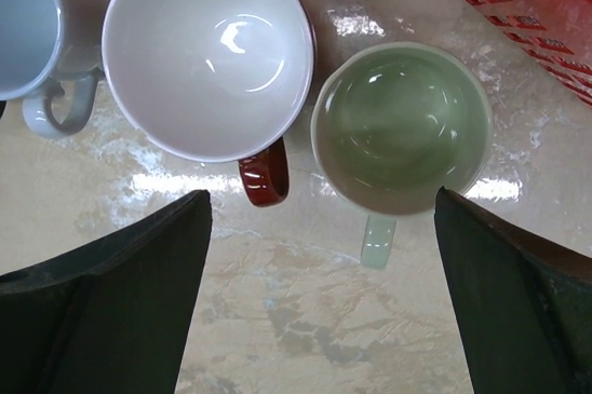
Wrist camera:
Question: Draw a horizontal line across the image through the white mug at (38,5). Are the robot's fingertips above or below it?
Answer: Below

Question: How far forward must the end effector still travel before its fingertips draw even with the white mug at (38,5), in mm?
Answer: About 155 mm

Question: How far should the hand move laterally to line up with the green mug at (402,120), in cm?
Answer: Right by 5.3 cm

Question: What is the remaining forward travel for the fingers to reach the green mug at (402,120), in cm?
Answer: About 11.6 cm

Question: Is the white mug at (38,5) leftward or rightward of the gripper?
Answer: Left

